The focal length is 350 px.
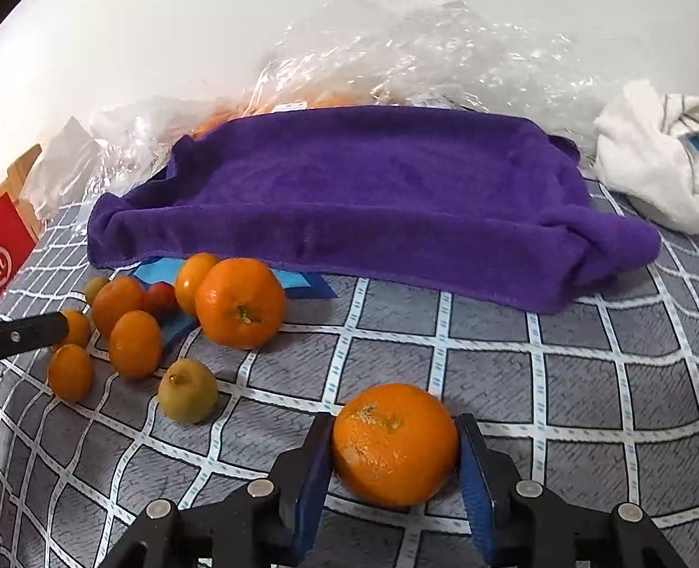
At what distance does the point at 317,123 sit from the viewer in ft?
1.11

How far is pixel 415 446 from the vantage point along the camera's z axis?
0.09m

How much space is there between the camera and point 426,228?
0.519 ft

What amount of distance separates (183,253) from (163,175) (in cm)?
13.0

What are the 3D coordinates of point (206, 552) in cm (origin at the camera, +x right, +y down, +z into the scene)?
(-3.6, 6.0, 5.8)

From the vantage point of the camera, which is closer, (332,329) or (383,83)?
(332,329)

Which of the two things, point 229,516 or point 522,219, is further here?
point 522,219

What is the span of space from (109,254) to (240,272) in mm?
175

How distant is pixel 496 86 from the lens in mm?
339

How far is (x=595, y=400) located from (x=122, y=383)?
230mm

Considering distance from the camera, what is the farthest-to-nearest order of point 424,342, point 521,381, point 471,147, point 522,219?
point 471,147 > point 522,219 > point 424,342 > point 521,381

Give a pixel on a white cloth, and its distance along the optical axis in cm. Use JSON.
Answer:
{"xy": [665, 159], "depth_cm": 16.8}

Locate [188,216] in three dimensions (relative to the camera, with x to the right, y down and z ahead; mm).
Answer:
(-103, -45, 204)

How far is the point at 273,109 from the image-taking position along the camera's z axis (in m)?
0.40

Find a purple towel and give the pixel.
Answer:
[365,198]

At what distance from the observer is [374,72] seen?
15.11 inches

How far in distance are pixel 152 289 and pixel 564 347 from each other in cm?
21.9

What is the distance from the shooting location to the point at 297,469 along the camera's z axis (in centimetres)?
8.0

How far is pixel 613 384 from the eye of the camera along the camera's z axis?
4.43 inches
